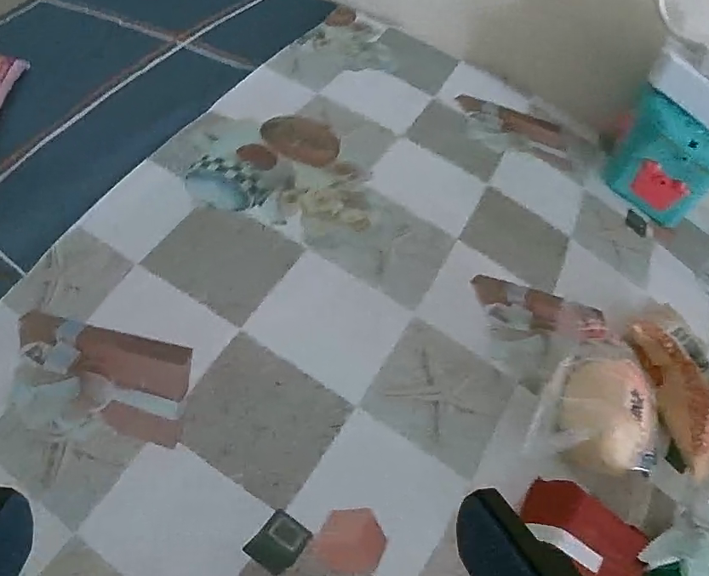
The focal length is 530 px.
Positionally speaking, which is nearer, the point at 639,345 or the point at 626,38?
the point at 639,345

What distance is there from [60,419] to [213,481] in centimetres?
7.7

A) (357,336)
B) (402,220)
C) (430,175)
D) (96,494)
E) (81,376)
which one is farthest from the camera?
(430,175)

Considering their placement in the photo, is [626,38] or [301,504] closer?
[301,504]

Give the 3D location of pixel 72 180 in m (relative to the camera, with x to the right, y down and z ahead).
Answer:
(-0.166, -0.069, 0.277)

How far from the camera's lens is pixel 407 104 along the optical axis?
372mm

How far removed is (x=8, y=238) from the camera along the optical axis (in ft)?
0.81

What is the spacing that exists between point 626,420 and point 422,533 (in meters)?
0.11

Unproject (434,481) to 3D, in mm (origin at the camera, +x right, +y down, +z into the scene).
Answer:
(39, 87, 228)

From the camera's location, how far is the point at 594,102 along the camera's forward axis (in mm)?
398

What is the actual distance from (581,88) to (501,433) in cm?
30.9

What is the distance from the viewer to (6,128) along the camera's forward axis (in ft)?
0.96

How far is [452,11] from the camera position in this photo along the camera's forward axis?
40.6cm

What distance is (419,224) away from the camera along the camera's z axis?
12.12 inches

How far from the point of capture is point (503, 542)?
9.0 cm

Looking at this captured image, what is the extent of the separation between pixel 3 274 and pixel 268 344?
0.15 meters

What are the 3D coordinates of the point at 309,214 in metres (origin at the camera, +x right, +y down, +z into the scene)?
(-0.025, -0.042, 0.294)

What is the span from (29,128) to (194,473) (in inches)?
10.31

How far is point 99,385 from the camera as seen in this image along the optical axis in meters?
0.22

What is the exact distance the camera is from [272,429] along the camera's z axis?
0.23 m

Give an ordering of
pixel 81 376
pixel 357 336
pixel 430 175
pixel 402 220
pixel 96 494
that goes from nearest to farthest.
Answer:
pixel 96 494, pixel 81 376, pixel 357 336, pixel 402 220, pixel 430 175

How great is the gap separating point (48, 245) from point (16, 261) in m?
0.02

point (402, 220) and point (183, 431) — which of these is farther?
point (402, 220)
